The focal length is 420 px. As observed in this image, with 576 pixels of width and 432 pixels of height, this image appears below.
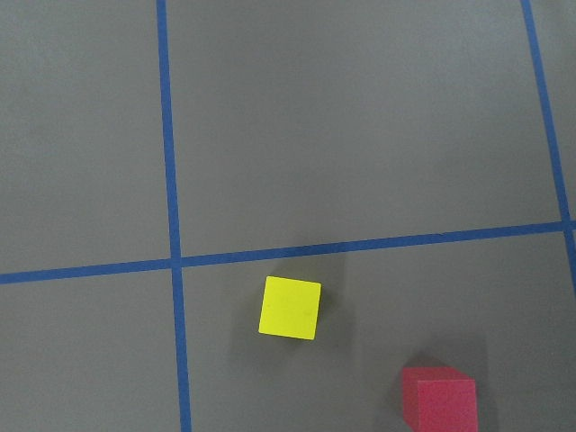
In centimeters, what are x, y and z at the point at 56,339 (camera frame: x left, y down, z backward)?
(22.5, 11.8, -40.4)

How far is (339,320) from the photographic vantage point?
1.349 feet

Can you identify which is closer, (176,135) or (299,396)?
(299,396)

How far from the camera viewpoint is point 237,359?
1.328ft

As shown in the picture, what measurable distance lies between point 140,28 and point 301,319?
34.6 cm

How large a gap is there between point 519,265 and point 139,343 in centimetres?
38.5

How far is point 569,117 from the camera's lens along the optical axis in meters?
0.443

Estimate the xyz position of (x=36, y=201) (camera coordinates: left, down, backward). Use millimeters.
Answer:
(253, -17, -420)

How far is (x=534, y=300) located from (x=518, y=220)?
0.264 ft

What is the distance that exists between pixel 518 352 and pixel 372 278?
0.528ft

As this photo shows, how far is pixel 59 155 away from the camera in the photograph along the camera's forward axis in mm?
426

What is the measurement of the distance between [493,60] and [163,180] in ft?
1.220

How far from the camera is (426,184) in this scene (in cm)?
43.0

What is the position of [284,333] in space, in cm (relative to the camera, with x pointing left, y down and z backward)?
(0.3, 9.9, -35.9)

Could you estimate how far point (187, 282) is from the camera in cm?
41.3

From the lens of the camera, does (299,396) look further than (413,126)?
No

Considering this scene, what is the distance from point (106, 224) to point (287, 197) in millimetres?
183

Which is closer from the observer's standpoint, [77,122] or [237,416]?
[237,416]

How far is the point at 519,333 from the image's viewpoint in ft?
1.356

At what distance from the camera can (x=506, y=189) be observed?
43.1cm

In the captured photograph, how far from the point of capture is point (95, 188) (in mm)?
423
